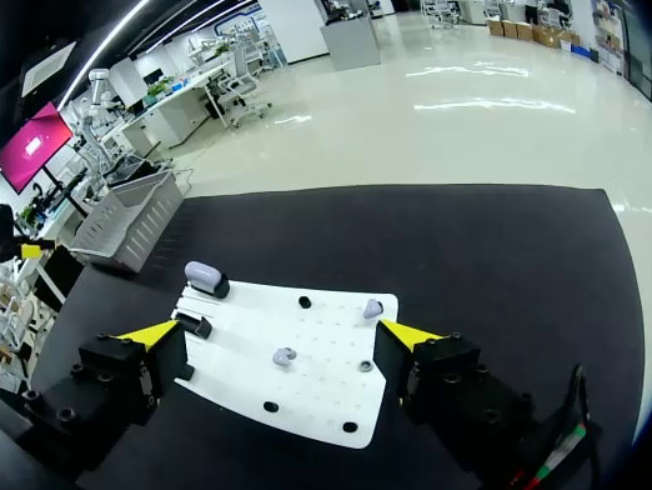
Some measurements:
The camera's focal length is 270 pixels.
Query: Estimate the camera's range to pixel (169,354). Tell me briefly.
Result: 83 mm or so.
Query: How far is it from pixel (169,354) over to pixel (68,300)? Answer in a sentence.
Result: I'd say 727 mm.
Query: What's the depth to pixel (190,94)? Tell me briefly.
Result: 3163 mm or so.
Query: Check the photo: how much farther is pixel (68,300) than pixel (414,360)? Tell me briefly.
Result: Looks like 363 mm.
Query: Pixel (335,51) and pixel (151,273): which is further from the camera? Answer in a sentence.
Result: Pixel (335,51) is further.
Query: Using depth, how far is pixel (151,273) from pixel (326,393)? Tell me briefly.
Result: Looks like 380 mm.
